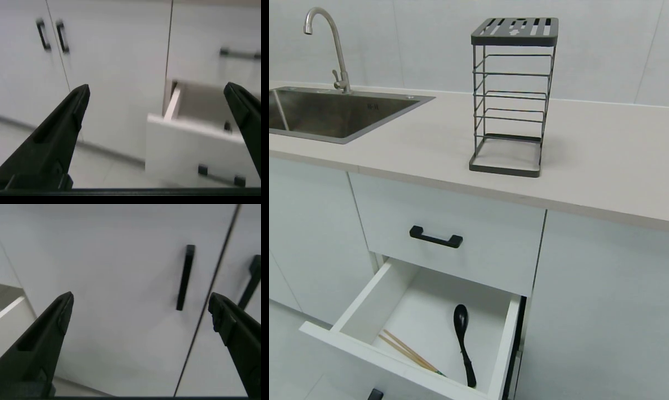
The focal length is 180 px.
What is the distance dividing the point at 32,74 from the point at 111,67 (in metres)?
0.374

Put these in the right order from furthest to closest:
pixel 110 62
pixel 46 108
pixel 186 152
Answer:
pixel 46 108 > pixel 110 62 > pixel 186 152

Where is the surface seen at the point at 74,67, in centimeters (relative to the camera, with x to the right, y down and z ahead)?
(-19.7, -11.0, 65.6)

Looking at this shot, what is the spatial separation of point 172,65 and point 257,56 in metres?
0.210

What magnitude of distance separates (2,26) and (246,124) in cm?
84.0

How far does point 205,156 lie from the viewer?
375 mm

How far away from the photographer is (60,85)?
0.731m

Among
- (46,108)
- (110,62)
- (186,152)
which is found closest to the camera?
(186,152)

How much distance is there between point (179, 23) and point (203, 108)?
35.3 centimetres

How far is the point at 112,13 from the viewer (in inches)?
19.80

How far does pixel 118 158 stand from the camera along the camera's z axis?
89.7 cm

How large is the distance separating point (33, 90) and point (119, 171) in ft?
1.753

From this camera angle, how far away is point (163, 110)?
23.84 inches

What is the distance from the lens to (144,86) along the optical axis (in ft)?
1.922

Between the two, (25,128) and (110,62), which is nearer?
(110,62)

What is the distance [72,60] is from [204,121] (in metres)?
0.516

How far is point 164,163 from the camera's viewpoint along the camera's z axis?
43.8 centimetres

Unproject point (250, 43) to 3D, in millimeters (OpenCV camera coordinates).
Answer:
(290, -132, 408)

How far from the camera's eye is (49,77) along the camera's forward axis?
73.3cm

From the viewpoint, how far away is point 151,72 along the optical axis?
1.803ft

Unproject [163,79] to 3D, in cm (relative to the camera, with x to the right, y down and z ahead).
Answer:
(10.3, -5.8, 54.5)

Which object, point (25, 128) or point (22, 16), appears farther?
point (25, 128)
